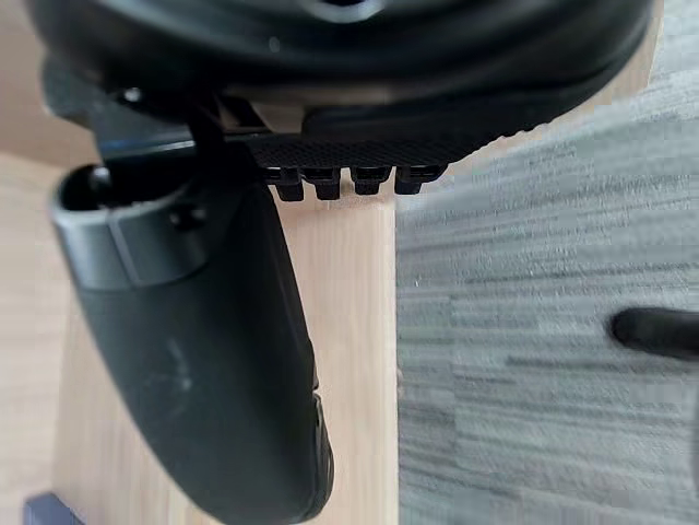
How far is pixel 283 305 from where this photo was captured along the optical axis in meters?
0.07

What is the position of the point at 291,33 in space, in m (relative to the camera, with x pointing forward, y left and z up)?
(0.042, 0.008, 0.030)

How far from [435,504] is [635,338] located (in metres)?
0.44

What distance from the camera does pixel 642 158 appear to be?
486 mm

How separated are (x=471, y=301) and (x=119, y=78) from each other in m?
0.61

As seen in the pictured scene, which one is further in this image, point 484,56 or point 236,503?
point 236,503

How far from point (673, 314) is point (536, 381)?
8.02 inches

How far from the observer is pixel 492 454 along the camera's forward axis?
556mm

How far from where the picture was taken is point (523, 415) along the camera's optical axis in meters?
0.54

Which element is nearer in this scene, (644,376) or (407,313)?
(644,376)

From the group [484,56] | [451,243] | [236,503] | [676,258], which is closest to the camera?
[484,56]

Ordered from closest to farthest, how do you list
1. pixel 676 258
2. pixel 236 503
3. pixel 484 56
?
pixel 484 56, pixel 236 503, pixel 676 258

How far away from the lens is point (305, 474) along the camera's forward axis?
8.0cm

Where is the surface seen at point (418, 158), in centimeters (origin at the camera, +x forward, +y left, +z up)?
(7.5, -1.4, 2.5)

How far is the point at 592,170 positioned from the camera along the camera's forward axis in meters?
0.52

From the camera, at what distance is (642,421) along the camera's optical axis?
45.2 cm

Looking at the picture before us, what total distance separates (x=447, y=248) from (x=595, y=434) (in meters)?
0.37

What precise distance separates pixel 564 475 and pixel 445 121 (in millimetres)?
632

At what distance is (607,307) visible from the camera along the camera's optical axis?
489 mm

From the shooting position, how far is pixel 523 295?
555 millimetres

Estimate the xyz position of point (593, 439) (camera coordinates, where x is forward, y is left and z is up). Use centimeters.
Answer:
(48.2, -35.1, -25.6)

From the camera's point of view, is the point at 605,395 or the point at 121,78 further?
the point at 605,395

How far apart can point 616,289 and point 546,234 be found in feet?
0.41
